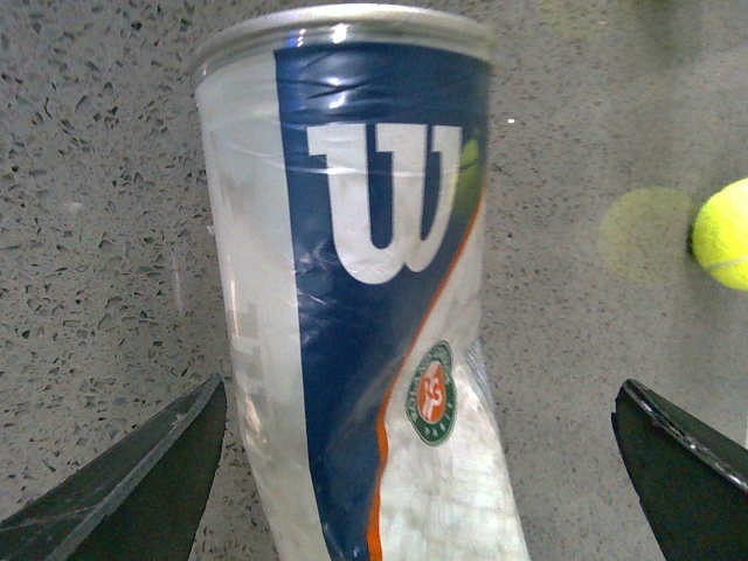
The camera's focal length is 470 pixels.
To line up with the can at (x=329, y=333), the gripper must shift left.
